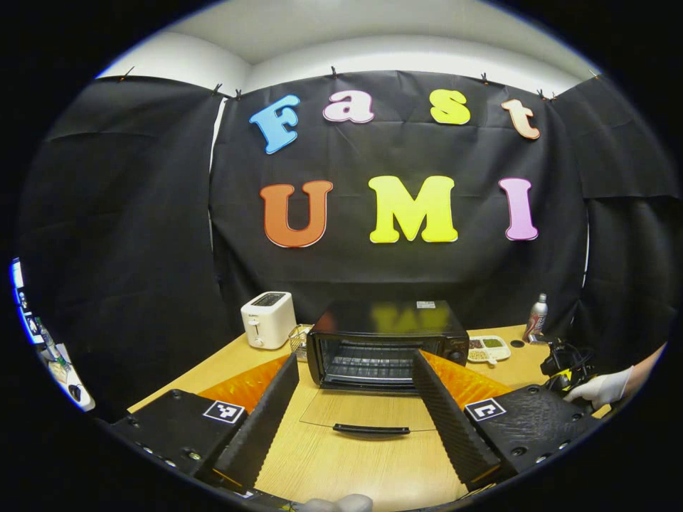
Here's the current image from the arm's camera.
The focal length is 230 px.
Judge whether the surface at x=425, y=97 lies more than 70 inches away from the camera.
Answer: nope
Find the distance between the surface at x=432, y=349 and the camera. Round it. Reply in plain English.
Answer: Approximately 16 inches.
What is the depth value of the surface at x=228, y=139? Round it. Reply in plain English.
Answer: It's about 32 inches away.
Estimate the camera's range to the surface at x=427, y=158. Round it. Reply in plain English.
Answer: 30 inches or so.
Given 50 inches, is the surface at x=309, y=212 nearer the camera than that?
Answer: yep
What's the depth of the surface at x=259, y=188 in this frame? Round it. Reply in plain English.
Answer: It's roughly 34 inches from the lens.
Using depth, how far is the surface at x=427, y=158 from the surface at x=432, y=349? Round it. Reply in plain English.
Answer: It's about 30 inches.
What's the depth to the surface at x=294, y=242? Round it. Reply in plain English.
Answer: Estimated at 34 inches.
